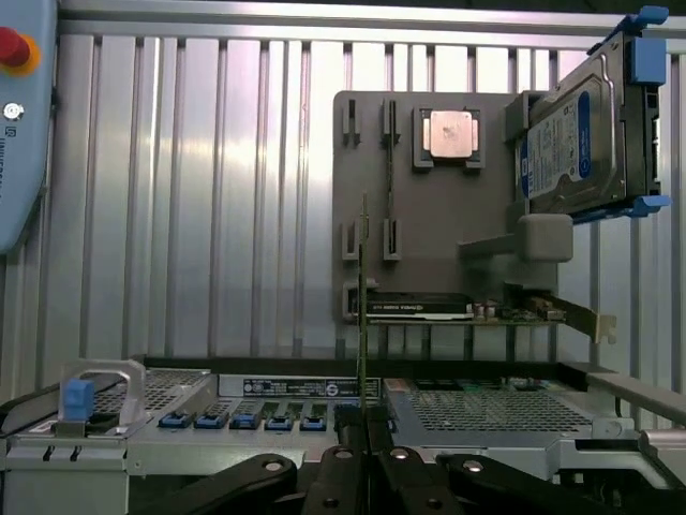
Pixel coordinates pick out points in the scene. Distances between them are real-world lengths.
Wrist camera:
straight-line distance point (222, 237) to point (198, 193) ... 4.7 cm.
point (258, 181) depth from viewpoint ... 39.7 cm.
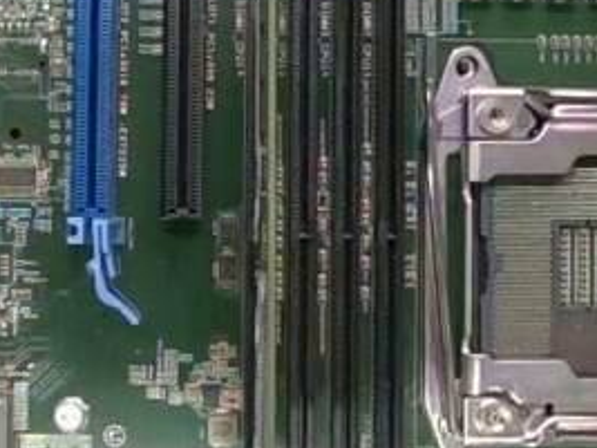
straight-line distance point (52, 180) to point (515, 384) ... 11.8 cm.
point (515, 384) depth from viewpoint ... 21.0 cm.
